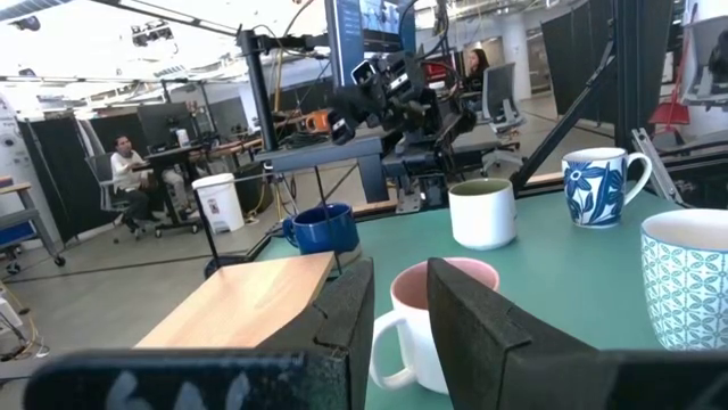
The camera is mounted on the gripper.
Along the viewing direction, how far away is the desk @ (171,152)? (Unit: m) Round it. Number only. 4.4
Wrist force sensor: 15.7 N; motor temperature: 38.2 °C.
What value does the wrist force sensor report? The wrist force sensor reports 15.7 N.
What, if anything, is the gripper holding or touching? The gripper's fingers are at a white mug with a pink interior, though it is not clear whether they are touching it.
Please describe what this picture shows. A robot's gripper is positioned over a green work surface holding several mugs and a wooden board, with another robotic arm and an office-like workspace with seated people in the background.
So how far away from us is point (286,48) in this picture? (Unit: m) Round it. Number only. 1.3
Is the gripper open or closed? Partly open
What's the spatial distance between point (286,48) and point (75,163)? (Unit: m) Round it. Number only. 4.9
